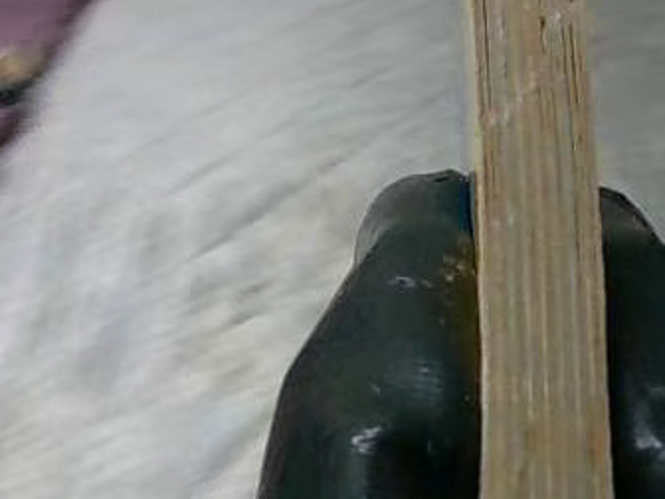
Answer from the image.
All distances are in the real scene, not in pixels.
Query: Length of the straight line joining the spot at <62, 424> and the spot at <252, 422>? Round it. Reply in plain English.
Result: Going straight from the spot at <62, 424> to the spot at <252, 422> covers 0.13 m.
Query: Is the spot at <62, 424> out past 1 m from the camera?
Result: No.
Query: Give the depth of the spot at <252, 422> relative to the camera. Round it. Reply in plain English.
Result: From the lens, the spot at <252, 422> is about 0.56 m away.
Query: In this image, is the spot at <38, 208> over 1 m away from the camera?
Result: No.
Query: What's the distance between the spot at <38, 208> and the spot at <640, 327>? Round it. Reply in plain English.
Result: The Euclidean distance from the spot at <38, 208> to the spot at <640, 327> measures 0.80 m.
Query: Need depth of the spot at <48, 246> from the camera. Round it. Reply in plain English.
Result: Looking through the camera, the spot at <48, 246> is about 0.75 m away.
